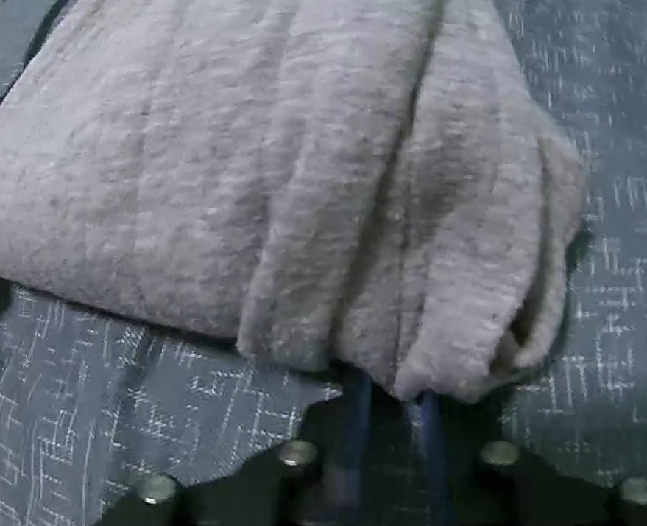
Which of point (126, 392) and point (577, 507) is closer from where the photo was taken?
point (577, 507)

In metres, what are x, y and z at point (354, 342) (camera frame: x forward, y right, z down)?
(0.108, 0.007, 0.019)

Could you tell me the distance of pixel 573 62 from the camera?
6.79 inches

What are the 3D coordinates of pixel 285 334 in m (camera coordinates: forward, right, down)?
(0.110, -0.009, 0.017)

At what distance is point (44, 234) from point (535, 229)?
150 mm

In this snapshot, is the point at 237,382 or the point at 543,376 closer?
the point at 543,376

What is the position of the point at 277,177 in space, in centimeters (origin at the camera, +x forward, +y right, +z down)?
(10.7, -1.1, -2.0)

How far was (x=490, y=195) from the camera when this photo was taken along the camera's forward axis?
102 millimetres

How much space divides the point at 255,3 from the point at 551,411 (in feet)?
0.505

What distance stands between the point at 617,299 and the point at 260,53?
131mm

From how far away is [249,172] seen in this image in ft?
0.363

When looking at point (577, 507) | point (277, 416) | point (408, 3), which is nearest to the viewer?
point (577, 507)

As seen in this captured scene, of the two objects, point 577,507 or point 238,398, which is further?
point 238,398

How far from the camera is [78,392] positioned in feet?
0.494

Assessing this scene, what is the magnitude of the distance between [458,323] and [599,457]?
0.061 meters

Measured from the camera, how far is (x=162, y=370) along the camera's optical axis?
0.147m

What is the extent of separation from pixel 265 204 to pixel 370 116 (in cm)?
3.3

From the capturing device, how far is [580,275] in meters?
0.128

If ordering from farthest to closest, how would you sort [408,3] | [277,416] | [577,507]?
[277,416]
[408,3]
[577,507]

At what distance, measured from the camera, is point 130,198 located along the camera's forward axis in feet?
0.401

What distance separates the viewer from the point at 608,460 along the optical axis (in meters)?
0.100

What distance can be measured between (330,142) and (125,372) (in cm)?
11.0

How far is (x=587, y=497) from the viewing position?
2.33 inches
